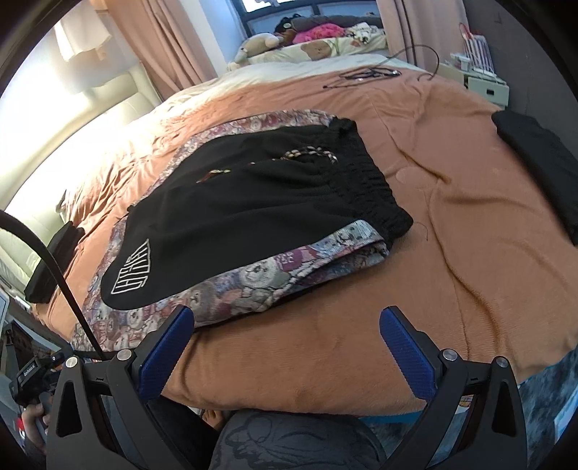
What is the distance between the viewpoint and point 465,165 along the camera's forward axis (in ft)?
0.859

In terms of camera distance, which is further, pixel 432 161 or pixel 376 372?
pixel 432 161

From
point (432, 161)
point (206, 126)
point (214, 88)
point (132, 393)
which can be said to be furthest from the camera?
point (214, 88)

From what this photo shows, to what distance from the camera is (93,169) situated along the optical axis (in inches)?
29.06

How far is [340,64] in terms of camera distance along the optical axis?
89.9 cm

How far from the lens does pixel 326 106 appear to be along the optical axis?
1.702ft

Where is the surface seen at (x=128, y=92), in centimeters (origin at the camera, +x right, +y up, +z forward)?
(-117.1, 118.9, 115.5)

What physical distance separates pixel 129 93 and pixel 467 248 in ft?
6.745

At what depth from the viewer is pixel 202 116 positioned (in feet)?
2.902

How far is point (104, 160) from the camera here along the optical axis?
77.7cm

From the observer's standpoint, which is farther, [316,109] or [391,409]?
[316,109]

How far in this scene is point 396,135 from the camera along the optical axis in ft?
1.166

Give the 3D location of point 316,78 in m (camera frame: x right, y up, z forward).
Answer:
(0.138, 0.700, 0.764)

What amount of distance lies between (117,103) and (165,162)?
1.171 metres

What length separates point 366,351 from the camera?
16.9 cm

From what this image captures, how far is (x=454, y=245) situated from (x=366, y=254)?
103 mm

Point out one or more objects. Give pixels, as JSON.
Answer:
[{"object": "black folded garment", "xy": [542, 159]}, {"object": "black elastic waistband", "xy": [364, 184]}, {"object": "pale padded headboard", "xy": [72, 109]}, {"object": "braided drawstring", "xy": [311, 152]}, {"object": "white logo", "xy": [132, 271]}]

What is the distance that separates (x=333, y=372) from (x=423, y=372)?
11.3 centimetres
